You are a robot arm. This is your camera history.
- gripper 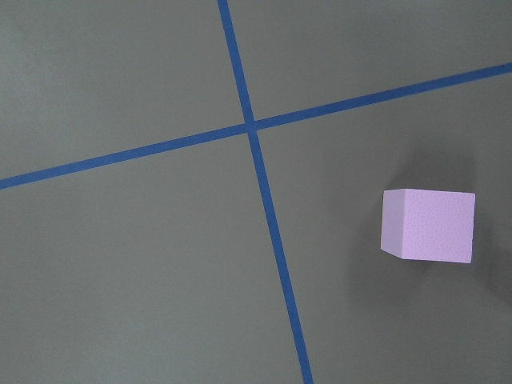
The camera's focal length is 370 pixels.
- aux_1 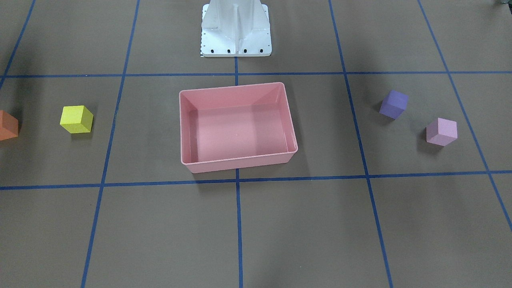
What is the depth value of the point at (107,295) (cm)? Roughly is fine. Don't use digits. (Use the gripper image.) Thirty-nine centimetres
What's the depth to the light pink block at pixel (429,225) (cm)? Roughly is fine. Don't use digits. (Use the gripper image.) Thirty-two centimetres
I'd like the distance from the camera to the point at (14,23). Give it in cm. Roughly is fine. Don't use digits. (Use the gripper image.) Thirty-nine centimetres
